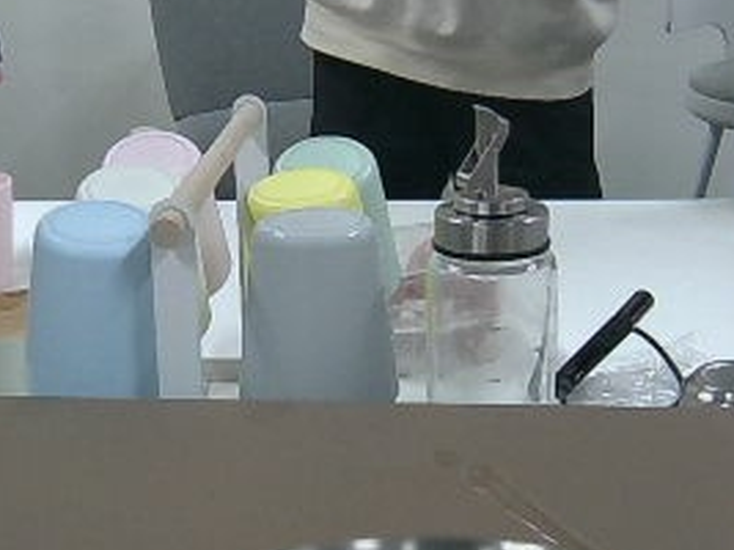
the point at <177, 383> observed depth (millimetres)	557
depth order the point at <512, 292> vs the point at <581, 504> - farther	point at <512, 292>
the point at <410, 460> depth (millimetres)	470
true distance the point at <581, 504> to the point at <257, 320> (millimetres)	184
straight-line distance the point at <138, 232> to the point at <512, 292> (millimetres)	166
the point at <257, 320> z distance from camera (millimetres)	562
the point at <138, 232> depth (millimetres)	565
